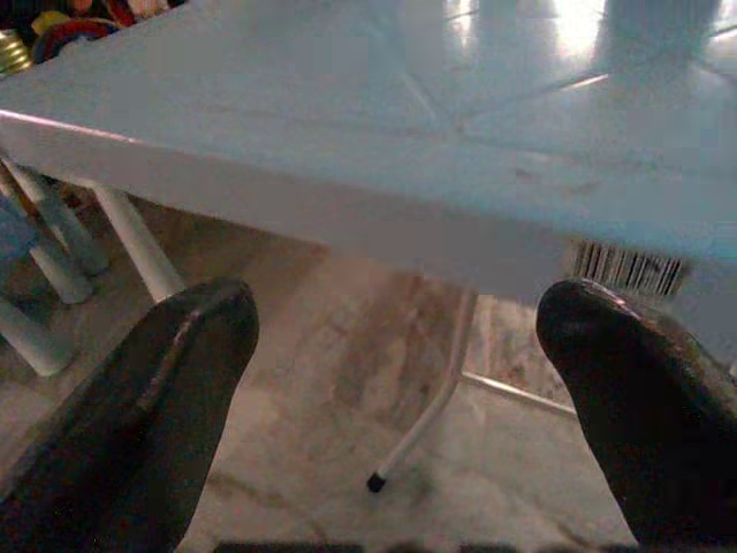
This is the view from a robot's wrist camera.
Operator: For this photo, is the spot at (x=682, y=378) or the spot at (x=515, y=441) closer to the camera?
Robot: The spot at (x=682, y=378).
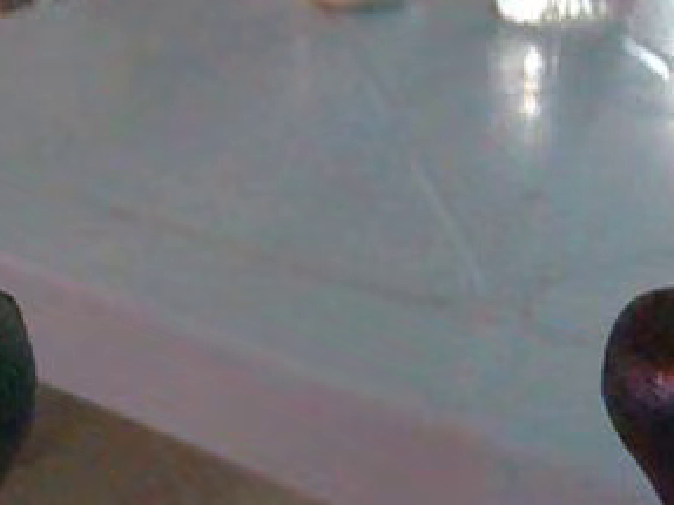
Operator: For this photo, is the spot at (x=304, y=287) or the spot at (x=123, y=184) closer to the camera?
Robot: The spot at (x=304, y=287).
